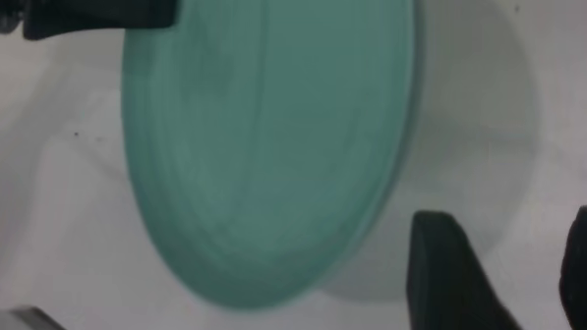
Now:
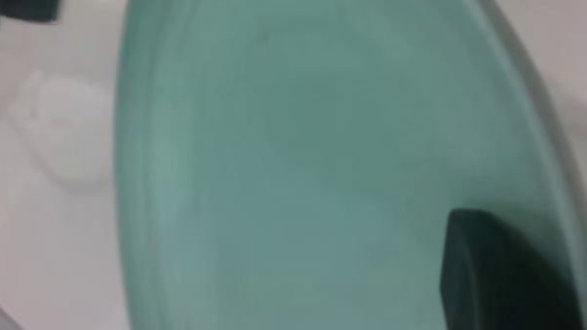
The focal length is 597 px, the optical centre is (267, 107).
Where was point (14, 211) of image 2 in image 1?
[57, 224]
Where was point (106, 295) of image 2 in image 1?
[151, 301]
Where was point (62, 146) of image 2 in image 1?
[103, 162]
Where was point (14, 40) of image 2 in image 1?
[52, 62]
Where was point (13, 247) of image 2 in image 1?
[57, 259]
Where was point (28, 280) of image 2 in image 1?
[73, 289]
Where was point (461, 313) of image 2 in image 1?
on the gripper
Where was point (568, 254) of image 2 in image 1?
on the gripper
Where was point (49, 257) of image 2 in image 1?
[94, 267]
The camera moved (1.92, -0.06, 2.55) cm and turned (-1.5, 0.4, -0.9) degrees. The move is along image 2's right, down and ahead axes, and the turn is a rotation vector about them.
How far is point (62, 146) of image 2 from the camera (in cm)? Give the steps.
Same point in image 1: (103, 162)
Lens distortion: small
Without the rotation = (103, 162) rotated by (1.5, -0.4, 0.9) degrees = (98, 144)
Parallax in x = 98 − 62 = 36 px
Pixels from centre = 98 − 267 = -169 px
Depth = (focal length × move right − pixels from centre × move ahead) ÷ parallax = (597 × 1.92 − (-169) × 2.55) ÷ 36 = (1146.24 − (-430.95)) ÷ 36 = 1577.19 ÷ 36 = 43.8 cm
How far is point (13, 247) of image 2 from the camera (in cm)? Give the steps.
Same point in image 1: (57, 259)
Lens distortion: small
Without the rotation = (57, 259) rotated by (1.5, -0.4, 0.9) degrees = (51, 239)
Parallax in x = 51 − 13 = 38 px
Pixels from centre = 51 − 267 = -216 px
Depth = (focal length × move right − pixels from centre × move ahead) ÷ parallax = (597 × 1.92 − (-216) × 2.55) ÷ 38 = (1146.24 − (-550.8)) ÷ 38 = 1697.04 ÷ 38 = 44.7 cm
